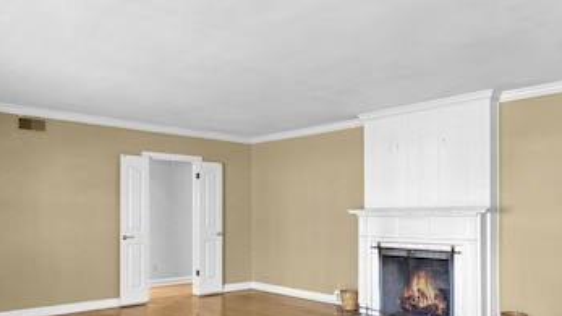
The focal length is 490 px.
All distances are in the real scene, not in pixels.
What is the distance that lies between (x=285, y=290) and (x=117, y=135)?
3.52 metres

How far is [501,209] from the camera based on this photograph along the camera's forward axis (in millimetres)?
5398

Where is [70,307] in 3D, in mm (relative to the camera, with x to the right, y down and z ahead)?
(-2793, 1996, 6598)

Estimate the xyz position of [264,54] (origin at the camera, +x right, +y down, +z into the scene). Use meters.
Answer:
(-0.12, -0.85, 4.21)

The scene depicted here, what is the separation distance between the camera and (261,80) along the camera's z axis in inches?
197

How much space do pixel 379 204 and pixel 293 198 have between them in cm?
193

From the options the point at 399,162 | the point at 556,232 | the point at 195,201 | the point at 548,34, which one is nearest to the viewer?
the point at 548,34

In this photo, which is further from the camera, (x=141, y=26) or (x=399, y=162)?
(x=399, y=162)

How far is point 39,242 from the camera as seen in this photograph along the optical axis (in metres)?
6.48

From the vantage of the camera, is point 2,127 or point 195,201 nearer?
point 2,127

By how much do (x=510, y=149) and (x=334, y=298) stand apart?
3.28 metres

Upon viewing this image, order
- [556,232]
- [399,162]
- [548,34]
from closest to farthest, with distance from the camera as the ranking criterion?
[548,34] → [556,232] → [399,162]

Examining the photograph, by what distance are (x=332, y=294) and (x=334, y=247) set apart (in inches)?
27.4

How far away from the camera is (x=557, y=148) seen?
5.00 m

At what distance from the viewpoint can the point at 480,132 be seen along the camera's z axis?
17.8ft

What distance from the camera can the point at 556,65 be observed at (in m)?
4.35

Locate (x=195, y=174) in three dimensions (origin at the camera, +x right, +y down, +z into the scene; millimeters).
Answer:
(-1374, 279, 8095)

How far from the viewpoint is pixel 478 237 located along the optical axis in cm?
520

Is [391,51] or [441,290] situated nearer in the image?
[391,51]

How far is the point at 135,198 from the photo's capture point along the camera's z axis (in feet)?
24.0

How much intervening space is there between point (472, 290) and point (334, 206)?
2.63 m

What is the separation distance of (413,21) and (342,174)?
13.2 feet

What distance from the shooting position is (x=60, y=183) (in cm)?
673
